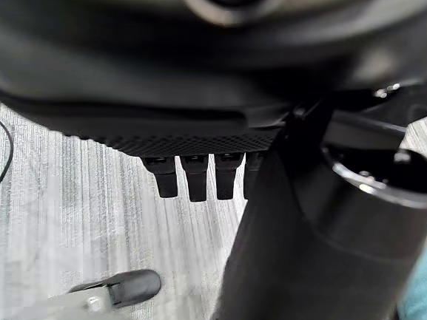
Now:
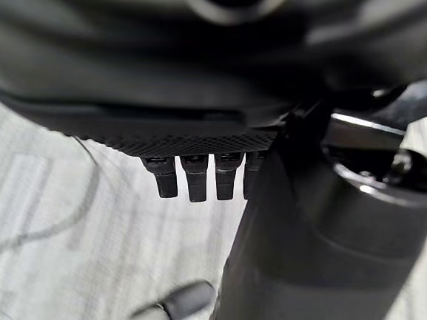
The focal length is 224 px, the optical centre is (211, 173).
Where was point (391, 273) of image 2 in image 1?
on the gripper
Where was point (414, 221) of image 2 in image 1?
on the gripper
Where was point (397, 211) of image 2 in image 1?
on the gripper
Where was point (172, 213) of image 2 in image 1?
hidden
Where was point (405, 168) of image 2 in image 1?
on the gripper
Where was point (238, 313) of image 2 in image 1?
on the gripper
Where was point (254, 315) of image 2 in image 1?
on the gripper
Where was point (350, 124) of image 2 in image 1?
moved
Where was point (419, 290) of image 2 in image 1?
hidden
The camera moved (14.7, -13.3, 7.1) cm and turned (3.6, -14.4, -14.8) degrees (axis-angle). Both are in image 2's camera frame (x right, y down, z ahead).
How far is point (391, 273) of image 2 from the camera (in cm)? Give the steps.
In image 1: it moves with the camera, so can't triangulate
Depth by eye ≈ 5.3 cm
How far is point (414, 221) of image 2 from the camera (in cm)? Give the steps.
In image 1: it moves with the camera, so can't triangulate
Depth by eye ≈ 4.7 cm
